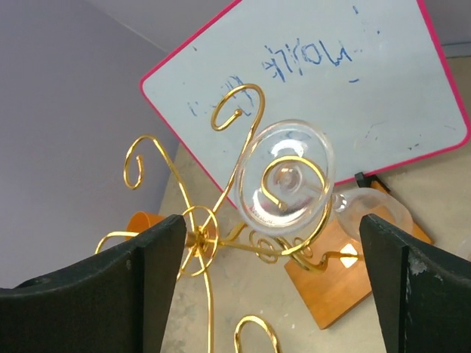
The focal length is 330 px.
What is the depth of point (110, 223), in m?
0.805
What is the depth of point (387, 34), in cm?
36.6
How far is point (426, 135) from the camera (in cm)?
42.6
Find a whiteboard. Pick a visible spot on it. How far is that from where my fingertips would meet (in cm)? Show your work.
Where the fingertips would meet: at (272, 219), depth ≈ 15.0 cm
Whiteboard: at (341, 58), depth ≈ 39.9 cm
Forward = object depth − fingertip depth = 39.9 − 15.0 = 24.9 cm
Right of the fingertips ≈ 8.2 cm
Down from the fingertips ≈ -17.2 cm
Distance = √(forward² + right² + down²) = √(24.9² + 8.2² + (-17.2)²) = 31.4 cm
